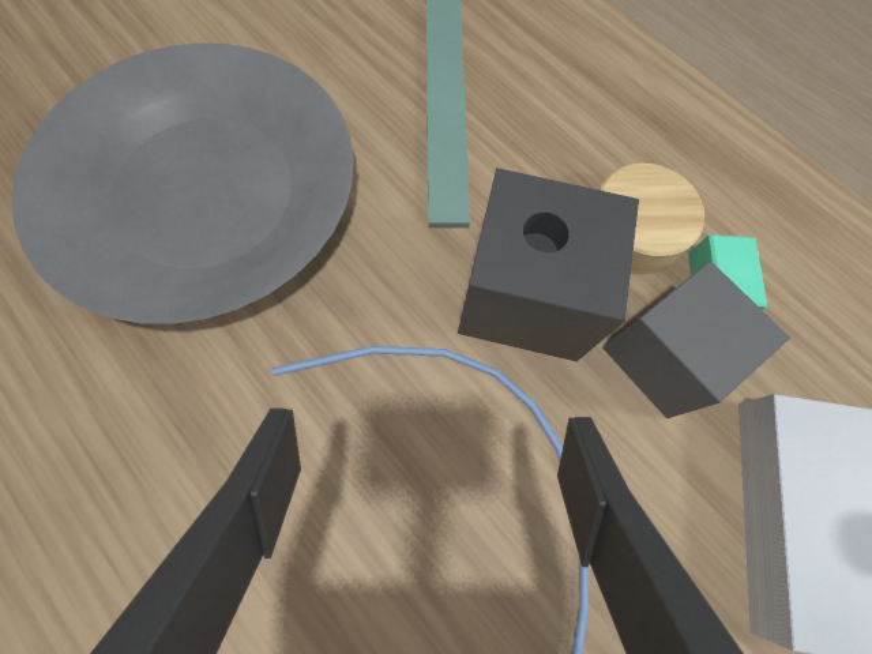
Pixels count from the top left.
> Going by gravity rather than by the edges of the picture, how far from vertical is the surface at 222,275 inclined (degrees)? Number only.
65
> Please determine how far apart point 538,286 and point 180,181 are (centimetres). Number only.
22.6
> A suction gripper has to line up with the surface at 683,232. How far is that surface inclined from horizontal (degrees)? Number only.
0
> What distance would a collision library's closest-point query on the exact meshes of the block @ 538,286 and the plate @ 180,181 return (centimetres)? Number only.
7.6
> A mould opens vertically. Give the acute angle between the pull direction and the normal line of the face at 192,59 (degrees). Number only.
31
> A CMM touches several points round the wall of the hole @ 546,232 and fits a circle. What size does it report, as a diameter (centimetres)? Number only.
2.1
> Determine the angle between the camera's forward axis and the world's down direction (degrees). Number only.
19
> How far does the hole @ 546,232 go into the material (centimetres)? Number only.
1.9
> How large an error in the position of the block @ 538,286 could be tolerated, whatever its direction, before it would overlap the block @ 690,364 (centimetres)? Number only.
1.3
